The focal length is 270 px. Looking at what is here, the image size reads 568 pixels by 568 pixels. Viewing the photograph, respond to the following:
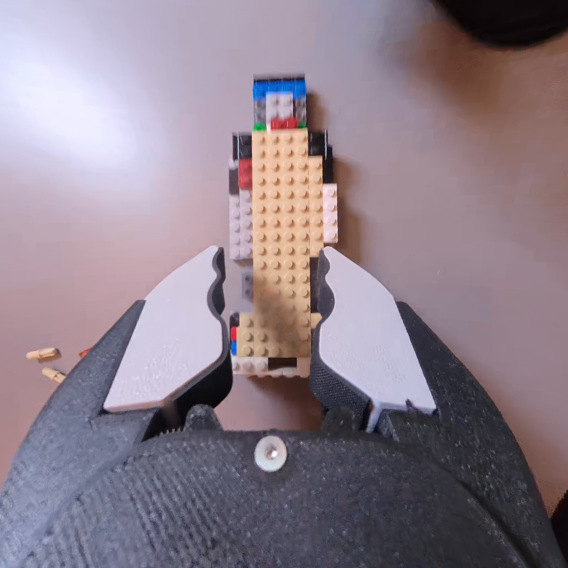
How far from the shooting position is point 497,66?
17.0 cm

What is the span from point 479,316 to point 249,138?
0.177 metres

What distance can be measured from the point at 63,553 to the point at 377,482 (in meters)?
0.049

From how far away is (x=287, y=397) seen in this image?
174mm

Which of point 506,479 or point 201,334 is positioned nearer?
point 506,479

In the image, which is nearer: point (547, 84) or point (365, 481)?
point (365, 481)

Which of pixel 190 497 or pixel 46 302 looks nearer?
pixel 190 497

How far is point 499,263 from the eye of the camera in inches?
6.82

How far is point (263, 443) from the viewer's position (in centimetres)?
5.3

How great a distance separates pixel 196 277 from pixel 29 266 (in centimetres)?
15.3

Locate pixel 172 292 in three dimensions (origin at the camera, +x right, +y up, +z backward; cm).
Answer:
(-4.0, -0.3, -9.4)

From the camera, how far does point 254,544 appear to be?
0.138 feet

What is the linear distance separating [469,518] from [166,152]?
8.11 inches

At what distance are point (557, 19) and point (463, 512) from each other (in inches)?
10.17

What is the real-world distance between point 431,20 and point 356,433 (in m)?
0.242

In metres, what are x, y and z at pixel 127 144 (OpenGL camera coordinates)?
(-0.106, 0.093, -0.170)

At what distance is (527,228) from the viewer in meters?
0.173

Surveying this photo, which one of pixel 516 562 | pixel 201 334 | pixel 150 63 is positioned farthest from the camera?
pixel 150 63

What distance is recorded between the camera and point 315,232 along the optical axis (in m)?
0.152

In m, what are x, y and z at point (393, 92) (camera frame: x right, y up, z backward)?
(0.069, 0.123, -0.171)

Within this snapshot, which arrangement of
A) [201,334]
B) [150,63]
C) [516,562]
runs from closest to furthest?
[516,562]
[201,334]
[150,63]

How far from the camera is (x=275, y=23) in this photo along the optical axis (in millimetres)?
168

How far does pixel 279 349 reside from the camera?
15.1 centimetres
